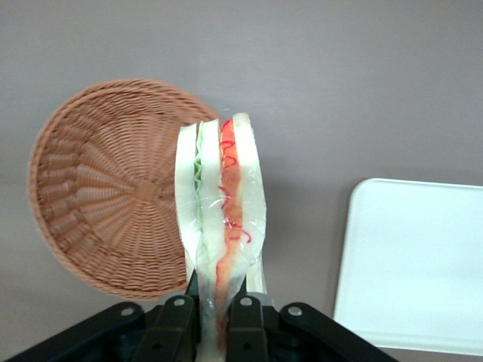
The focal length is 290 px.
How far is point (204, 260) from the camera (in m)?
0.133
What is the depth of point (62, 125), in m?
0.370
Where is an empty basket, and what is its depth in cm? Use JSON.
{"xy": [106, 188], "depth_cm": 42.0}
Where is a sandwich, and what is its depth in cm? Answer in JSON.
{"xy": [219, 204], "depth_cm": 14.6}
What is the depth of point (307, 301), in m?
0.456
